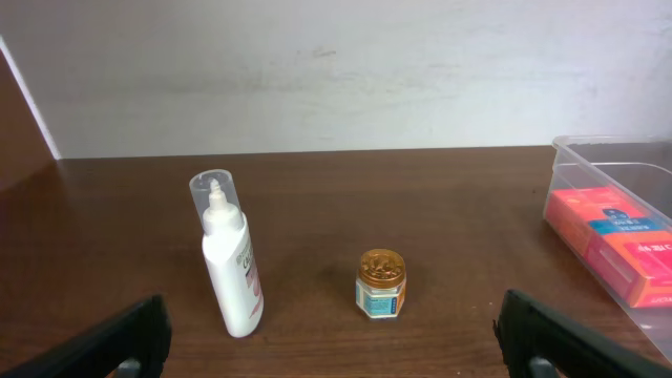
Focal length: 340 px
**Is the bottle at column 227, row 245 located at a straight-line distance greater than 300 millimetres from the gripper's fingertips? (yes/no)**
No.

**If the robot picked up the bottle, which horizontal direction would it need to carry it to reach the jar?**
right

**Which way in the image, up or down, should the robot move the jar to put it at the container at column 607, row 209?**
up

